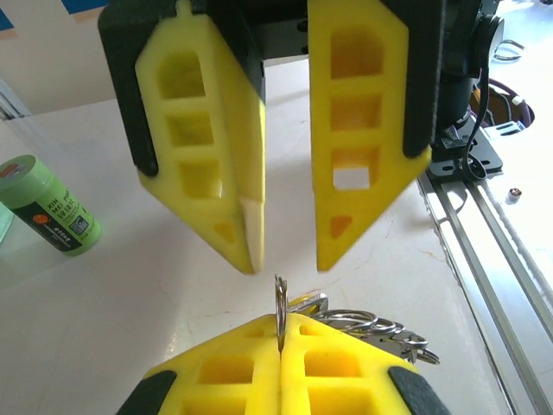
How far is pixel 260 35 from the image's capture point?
0.368 ft

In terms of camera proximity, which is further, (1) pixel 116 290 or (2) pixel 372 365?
(1) pixel 116 290

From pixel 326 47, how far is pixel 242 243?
48mm

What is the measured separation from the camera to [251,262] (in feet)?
0.288

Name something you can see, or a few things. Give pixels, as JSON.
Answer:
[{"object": "keyring", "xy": [280, 304]}]

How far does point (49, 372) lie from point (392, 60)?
0.356m

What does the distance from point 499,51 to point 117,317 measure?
577 millimetres

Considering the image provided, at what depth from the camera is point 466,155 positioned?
1.097ft

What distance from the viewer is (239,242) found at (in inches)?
3.34

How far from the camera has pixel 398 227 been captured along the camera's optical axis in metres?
0.316

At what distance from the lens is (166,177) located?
0.270 ft

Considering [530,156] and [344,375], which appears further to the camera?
[530,156]

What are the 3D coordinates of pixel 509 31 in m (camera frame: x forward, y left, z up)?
(0.500, -0.345, 0.261)

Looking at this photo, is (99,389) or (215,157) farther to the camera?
(99,389)

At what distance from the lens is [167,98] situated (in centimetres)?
7.8

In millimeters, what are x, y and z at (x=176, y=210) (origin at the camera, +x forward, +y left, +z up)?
(85, 25, -1)

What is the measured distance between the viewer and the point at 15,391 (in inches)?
11.21

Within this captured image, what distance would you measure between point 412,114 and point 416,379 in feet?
0.168
